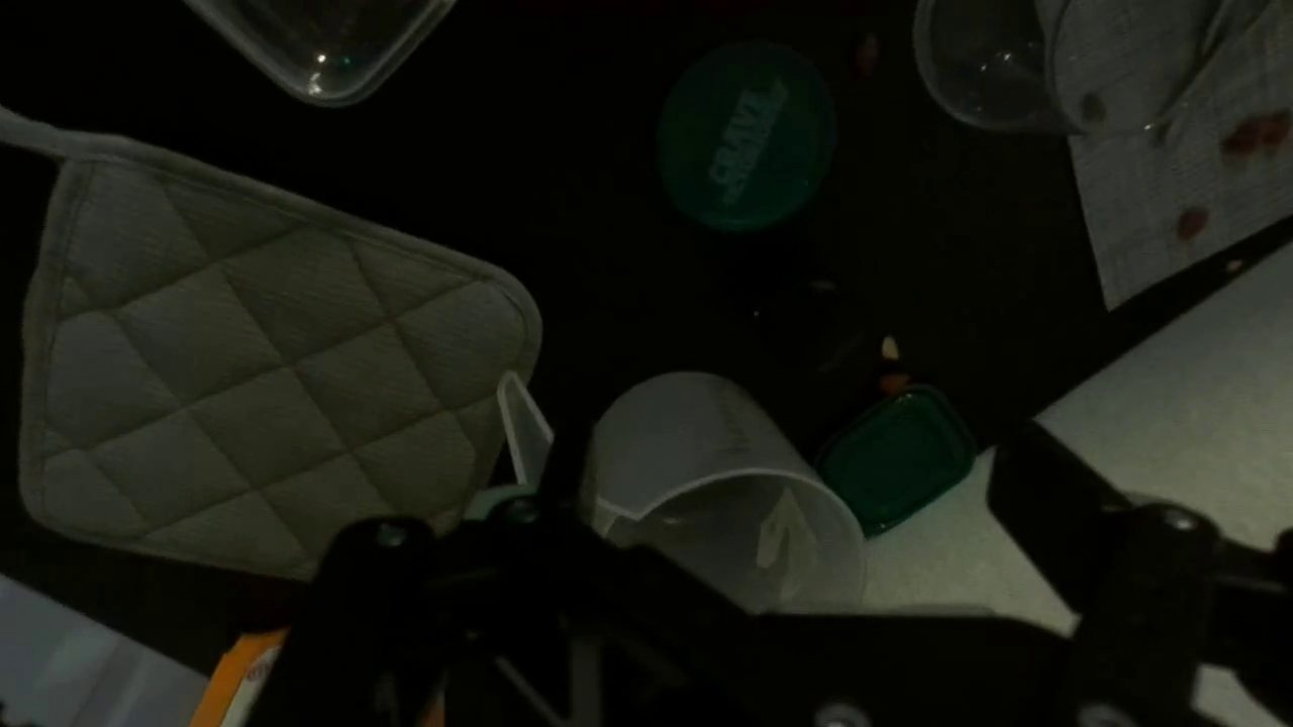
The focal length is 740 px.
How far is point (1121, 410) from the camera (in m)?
0.464
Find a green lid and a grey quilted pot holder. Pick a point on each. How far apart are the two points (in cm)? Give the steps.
Green lid: at (748, 119), depth ≈ 34.4 cm
Grey quilted pot holder: at (276, 346), depth ≈ 34.4 cm
Difference across the image ≈ 24.3 cm
Depth difference = 34.4 - 34.4 = 0.0 cm
Straight-line distance = √(difference across the image² + depth difference²) = √(24.3² + 0.0²) = 24.3 cm
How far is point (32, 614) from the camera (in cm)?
40.6
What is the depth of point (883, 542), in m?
0.498
